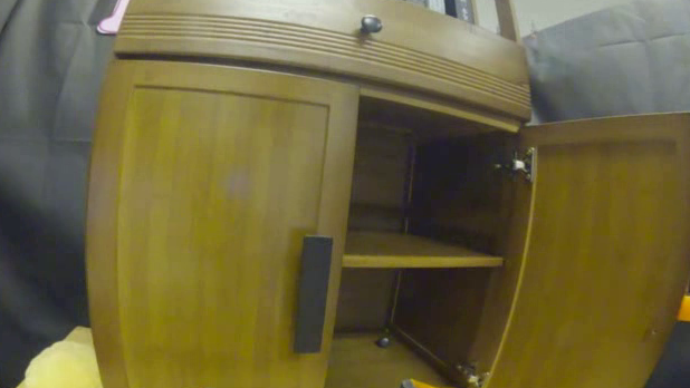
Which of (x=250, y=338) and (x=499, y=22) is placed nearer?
(x=250, y=338)

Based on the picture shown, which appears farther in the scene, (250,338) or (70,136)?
(70,136)

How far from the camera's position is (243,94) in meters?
0.334

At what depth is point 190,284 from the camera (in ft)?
1.070

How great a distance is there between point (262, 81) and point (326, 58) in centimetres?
8.1

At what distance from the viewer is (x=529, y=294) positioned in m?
0.425

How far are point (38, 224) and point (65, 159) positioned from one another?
19.0cm

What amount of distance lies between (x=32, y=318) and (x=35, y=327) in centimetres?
3.0

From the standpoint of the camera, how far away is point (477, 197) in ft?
1.845

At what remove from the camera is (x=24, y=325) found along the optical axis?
0.570m

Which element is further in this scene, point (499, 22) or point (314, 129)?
point (499, 22)

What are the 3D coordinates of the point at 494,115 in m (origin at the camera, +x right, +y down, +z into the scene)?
(0.210, -0.125, 0.459)

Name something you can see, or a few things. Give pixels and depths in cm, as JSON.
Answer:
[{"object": "fluffy cream-coloured ball", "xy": [66, 376], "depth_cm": 35.0}, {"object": "shoe cabinet", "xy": [307, 141], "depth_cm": 36.1}, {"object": "shelf", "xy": [412, 254], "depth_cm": 46.4}]

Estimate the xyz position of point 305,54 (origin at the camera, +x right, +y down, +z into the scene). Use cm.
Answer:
(-3.9, -17.4, 36.1)

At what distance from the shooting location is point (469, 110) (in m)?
0.446

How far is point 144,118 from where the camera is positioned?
29.9 cm

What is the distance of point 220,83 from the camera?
0.325 m

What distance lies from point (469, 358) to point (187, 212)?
1.685 feet
